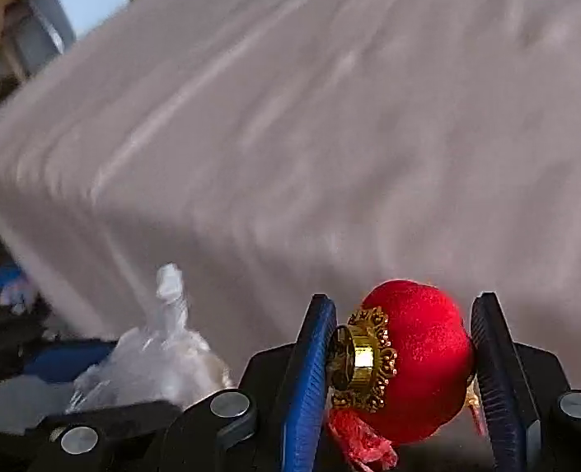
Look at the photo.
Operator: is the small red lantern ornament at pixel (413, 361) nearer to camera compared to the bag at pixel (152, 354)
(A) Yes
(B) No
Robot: A
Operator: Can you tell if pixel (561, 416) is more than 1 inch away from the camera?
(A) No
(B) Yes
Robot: B
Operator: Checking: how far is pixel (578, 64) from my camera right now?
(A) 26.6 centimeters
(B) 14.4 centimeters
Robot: A
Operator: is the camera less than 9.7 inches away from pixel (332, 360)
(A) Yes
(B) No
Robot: A
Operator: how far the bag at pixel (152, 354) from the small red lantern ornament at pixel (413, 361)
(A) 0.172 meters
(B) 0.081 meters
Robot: B
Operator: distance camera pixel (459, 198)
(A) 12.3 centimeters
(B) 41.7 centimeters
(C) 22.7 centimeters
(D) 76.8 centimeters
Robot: C
